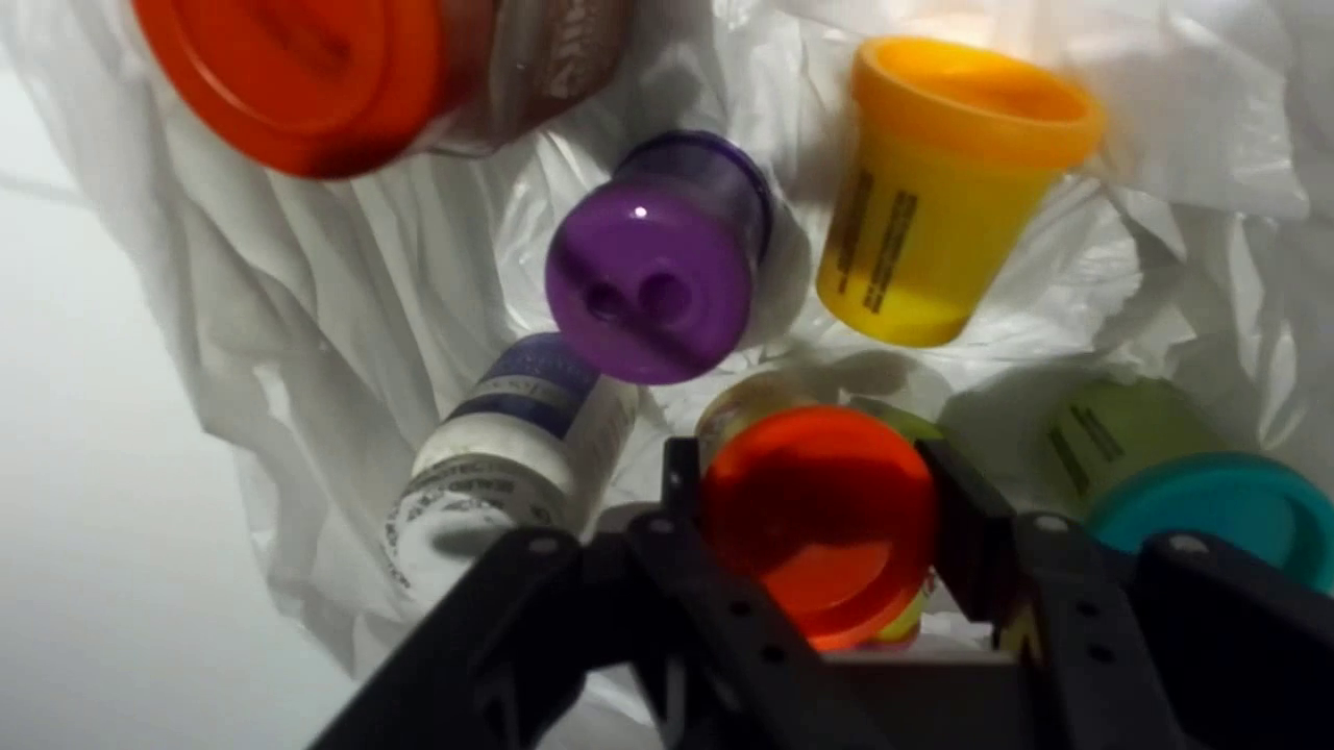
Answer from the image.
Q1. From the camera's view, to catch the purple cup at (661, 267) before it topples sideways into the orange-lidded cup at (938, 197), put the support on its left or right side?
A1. Right

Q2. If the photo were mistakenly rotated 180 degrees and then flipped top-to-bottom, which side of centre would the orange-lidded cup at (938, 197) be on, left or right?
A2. Left

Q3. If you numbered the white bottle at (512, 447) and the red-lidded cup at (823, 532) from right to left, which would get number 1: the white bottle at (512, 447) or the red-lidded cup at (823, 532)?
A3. The red-lidded cup

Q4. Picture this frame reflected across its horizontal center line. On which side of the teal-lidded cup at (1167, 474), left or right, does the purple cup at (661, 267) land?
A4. Left

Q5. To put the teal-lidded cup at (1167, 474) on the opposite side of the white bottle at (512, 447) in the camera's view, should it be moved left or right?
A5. Left

